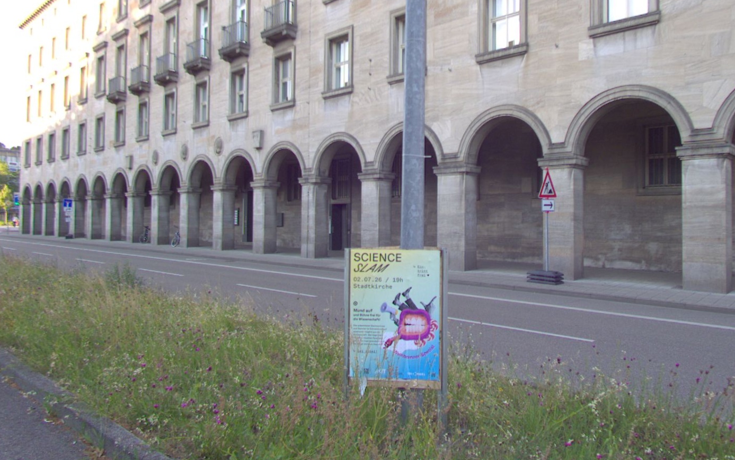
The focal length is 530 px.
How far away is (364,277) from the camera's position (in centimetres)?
1674

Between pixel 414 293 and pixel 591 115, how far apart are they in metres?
6.71

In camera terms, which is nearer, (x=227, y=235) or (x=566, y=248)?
(x=566, y=248)

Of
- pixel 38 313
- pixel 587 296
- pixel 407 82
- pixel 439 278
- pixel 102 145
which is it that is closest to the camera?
pixel 407 82

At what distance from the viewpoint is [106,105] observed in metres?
37.9

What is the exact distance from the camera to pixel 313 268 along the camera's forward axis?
19247mm

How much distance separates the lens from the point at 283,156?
2432cm

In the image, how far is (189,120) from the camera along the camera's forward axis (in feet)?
96.7

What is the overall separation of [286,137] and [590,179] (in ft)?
41.7

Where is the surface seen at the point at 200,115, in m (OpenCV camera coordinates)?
(-9.12, -6.08, 29.15)

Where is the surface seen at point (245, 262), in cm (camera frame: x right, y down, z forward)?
(-500, 130, 2221)

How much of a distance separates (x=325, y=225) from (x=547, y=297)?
461 inches

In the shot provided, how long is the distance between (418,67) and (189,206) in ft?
91.9

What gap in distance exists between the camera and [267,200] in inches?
968

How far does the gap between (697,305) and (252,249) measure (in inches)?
887

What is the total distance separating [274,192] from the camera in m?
24.9

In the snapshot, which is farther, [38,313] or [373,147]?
[373,147]

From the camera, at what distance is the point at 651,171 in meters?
16.0

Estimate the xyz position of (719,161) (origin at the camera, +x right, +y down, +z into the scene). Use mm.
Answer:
(8071, -1529, 11667)

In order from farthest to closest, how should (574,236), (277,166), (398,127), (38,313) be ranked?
1. (277,166)
2. (398,127)
3. (574,236)
4. (38,313)

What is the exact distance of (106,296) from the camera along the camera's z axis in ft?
29.8

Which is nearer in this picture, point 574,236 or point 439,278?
point 574,236

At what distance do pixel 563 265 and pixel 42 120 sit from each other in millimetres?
49489
